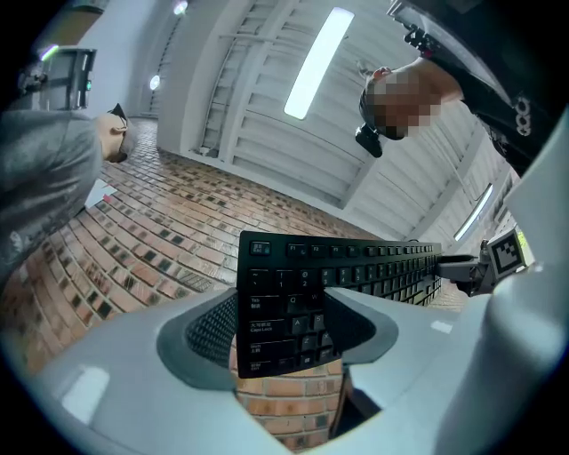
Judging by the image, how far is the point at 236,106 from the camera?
3.318 ft

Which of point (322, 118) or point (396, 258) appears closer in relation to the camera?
point (396, 258)

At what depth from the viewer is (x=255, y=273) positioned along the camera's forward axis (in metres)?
0.089

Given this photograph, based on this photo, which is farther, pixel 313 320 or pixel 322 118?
pixel 322 118

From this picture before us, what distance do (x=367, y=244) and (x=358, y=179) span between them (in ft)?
5.272

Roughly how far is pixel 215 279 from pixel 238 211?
43.3cm

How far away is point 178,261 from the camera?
1.318ft

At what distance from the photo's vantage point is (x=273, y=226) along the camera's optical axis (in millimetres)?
783

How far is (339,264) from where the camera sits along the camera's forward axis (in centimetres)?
10.3

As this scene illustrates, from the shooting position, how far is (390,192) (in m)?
1.508

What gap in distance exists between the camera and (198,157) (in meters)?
1.168

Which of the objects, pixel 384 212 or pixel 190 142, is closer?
pixel 190 142

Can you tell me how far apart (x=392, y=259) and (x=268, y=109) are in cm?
166.0

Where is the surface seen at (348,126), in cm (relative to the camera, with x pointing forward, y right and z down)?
(117.4, 68.8, -105.6)

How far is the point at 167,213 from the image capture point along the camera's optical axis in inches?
20.88

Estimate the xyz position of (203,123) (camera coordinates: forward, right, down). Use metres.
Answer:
(1.187, -0.928, -1.172)

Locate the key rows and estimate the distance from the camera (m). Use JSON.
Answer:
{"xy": [292, 301], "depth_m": 0.090}

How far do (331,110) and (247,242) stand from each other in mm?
1651
